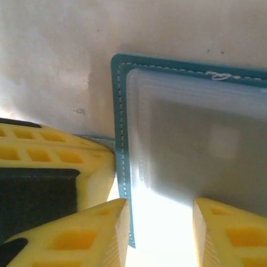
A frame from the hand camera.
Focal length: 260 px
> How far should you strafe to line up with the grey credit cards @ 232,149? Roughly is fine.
right 24 millimeters
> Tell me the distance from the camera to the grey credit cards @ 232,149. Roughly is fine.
approximately 87 millimeters
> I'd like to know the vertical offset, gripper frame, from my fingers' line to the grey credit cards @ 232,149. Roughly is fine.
up 24 millimeters
